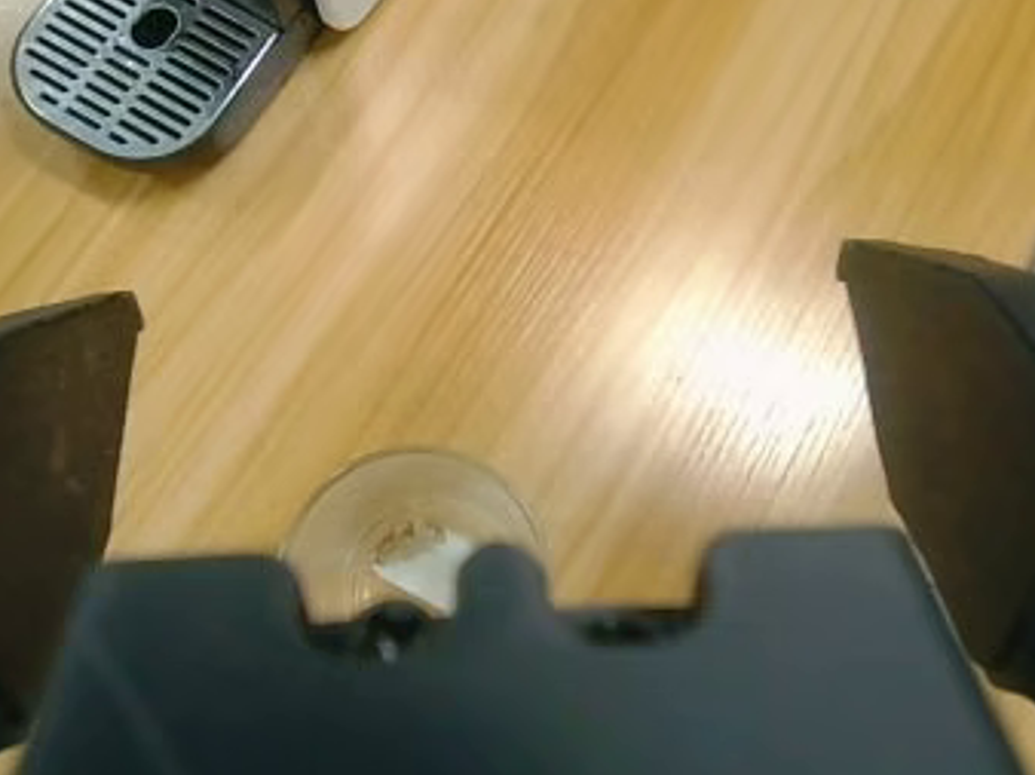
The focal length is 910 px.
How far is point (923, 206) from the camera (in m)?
0.348
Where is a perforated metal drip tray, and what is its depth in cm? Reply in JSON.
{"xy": [139, 59], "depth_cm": 33.7}
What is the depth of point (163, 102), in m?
0.331
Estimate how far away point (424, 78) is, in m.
0.363
